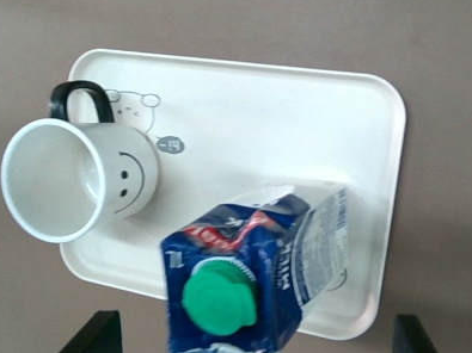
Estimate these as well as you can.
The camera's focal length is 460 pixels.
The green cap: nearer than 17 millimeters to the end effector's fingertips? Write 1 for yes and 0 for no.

0

